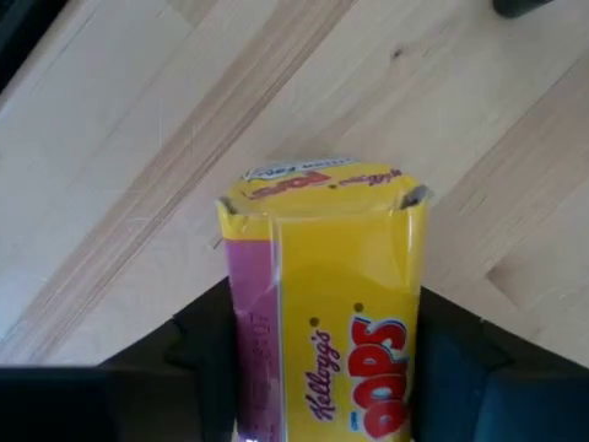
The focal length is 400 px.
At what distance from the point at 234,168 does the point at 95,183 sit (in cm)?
6.9

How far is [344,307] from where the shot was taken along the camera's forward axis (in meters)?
0.076

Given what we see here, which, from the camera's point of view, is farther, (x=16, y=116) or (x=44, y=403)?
(x=16, y=116)

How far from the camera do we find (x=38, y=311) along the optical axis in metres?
0.203

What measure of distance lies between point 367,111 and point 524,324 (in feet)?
0.470

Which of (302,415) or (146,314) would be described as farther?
(146,314)

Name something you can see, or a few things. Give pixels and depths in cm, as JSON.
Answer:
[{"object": "bench", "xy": [577, 221], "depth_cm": 20.8}]

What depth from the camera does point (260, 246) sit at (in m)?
0.075

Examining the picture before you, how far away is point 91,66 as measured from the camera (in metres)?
0.180

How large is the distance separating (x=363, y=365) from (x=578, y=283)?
19.4cm

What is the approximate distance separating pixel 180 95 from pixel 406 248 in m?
0.147

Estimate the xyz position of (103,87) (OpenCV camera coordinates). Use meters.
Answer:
(-0.089, -0.062, 0.182)

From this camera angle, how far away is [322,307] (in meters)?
0.076

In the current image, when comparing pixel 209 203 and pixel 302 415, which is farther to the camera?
pixel 209 203

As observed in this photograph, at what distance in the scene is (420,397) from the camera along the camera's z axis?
0.269ft

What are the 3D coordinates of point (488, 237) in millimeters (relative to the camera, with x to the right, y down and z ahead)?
(99, 8, 207)

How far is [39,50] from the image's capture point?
178mm

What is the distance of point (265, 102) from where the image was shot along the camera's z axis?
7.37 inches
